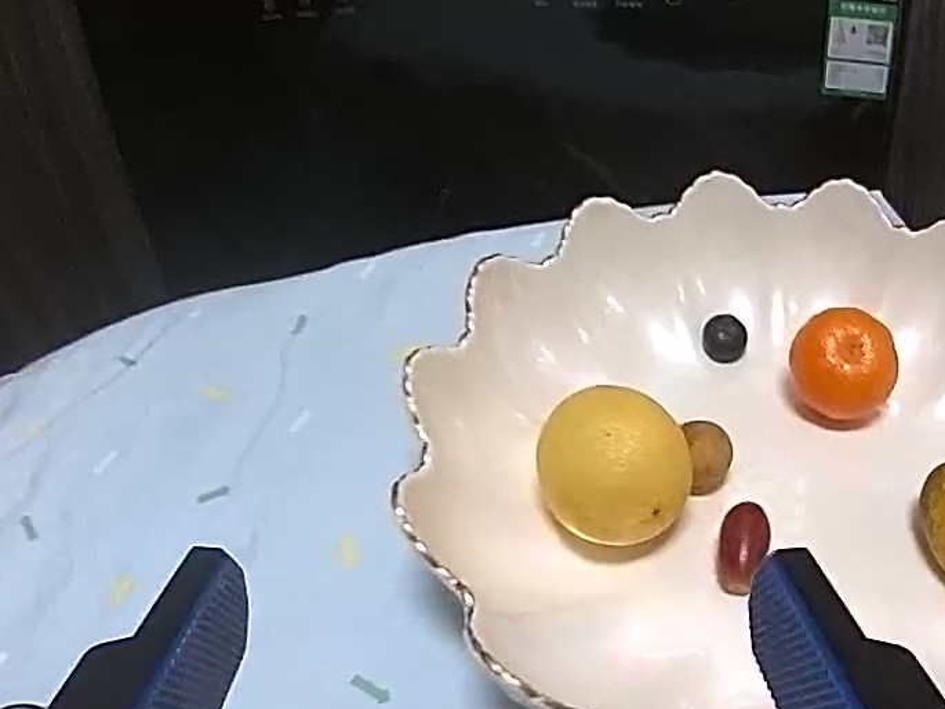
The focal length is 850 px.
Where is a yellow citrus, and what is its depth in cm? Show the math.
Pixel: (611, 464)
Edges: (614, 386), (614, 552)
Size in pixels = 552 − 386 = 166 px
Physical size ≈ 5.8 cm
Distance from the camera = focal length × physical size / size in pixels = 850 × 5.8 / 166 = 29.7 cm
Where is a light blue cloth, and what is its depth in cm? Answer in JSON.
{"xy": [178, 448], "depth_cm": 37.1}
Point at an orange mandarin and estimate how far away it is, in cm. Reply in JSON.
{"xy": [843, 363], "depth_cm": 32.5}
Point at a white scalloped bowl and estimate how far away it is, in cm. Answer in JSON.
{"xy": [941, 635], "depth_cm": 25.9}
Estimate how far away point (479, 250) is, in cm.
47.2
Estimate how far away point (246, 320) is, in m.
0.441
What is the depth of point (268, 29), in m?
0.555
